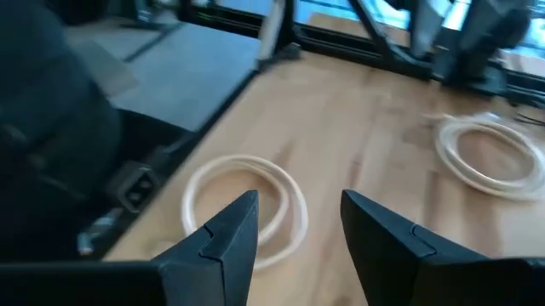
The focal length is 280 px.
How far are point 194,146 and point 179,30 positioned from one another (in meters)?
2.46

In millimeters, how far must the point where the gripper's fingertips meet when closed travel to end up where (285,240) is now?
224

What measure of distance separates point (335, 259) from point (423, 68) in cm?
41.2

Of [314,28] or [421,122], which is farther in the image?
[314,28]

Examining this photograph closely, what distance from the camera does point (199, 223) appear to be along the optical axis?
0.33m

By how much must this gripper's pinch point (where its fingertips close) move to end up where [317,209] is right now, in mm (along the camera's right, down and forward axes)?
(39, 52, 237)

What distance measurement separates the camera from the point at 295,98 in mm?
487

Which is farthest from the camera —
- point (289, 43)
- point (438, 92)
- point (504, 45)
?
point (289, 43)

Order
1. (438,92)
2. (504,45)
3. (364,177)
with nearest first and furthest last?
(364,177)
(504,45)
(438,92)

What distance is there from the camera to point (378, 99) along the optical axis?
489mm

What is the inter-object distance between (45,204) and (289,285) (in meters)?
0.30

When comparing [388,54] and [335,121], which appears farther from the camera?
[388,54]

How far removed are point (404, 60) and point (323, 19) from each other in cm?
24.1

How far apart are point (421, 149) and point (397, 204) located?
115 mm

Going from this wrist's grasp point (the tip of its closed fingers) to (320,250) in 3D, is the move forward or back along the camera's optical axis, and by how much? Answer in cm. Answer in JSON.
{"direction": "forward", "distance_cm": 20.3}

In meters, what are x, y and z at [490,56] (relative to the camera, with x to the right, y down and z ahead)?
(0.363, -0.166, 0.468)

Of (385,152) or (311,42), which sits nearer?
(385,152)

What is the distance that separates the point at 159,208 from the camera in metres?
0.34

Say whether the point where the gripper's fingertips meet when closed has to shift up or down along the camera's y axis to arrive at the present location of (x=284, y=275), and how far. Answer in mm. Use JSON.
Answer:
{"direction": "down", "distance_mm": 112}

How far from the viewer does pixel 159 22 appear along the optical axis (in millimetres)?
2643

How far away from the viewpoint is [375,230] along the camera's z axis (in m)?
0.08

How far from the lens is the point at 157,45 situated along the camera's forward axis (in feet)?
7.45

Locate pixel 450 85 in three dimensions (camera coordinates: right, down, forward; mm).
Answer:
(325, -127, 515)

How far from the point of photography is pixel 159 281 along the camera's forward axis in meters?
0.03

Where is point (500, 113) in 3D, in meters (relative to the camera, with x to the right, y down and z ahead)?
(0.381, -0.068, 0.468)

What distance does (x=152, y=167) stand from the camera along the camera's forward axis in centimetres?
33.2

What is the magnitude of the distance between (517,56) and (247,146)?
1.922 feet
